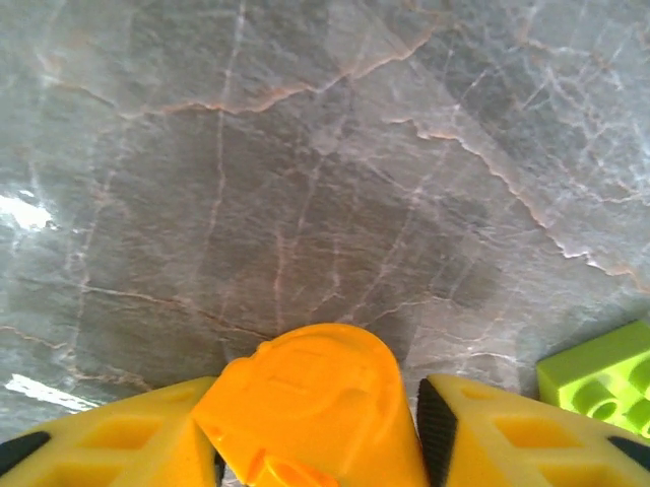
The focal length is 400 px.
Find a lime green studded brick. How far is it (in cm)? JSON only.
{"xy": [596, 379], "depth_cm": 10.1}
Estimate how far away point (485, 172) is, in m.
0.079
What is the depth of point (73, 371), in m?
0.081
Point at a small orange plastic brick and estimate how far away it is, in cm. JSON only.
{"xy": [308, 413], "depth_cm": 7.0}
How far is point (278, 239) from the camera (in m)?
0.077
